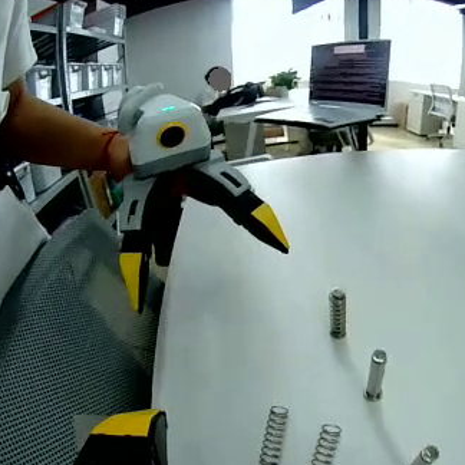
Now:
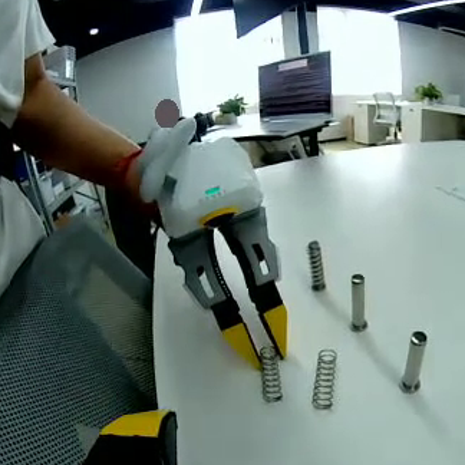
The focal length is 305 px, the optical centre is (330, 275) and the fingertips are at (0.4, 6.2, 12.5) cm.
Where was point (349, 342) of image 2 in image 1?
[359, 412]
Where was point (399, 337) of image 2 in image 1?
[411, 420]
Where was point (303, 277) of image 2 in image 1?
[323, 320]
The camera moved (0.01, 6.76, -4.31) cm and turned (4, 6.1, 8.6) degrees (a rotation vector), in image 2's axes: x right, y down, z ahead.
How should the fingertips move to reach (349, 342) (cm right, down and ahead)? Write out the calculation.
Match in image 1: (359, 412)
Lens distortion: too large to triangulate
Estimated depth ≈ 27.8 cm
Right of the camera = (x - centre x) · depth / focal length = (349 - 330) · 27.8 / 305 = 1.7 cm
Down from the camera = (y - centre y) · depth / focal length = (342 - 275) · 27.8 / 305 = 6.1 cm
From the fingertips = (right, down, depth) - fingertips = (1.7, 6.1, 27.8) - (0.4, 6.2, 12.5) = (1.3, -0.1, 15.3) cm
Between the fingers? no
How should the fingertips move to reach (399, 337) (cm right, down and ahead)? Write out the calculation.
Match in image 1: (411, 420)
Lens distortion: too large to triangulate
Estimated depth ≈ 27.8 cm
Right of the camera ≈ 6.5 cm
Down from the camera ≈ 5.9 cm
From the fingertips = (right, down, depth) - fingertips = (6.5, 5.9, 27.8) - (0.4, 6.2, 12.5) = (6.1, -0.3, 15.3) cm
Between the fingers? no
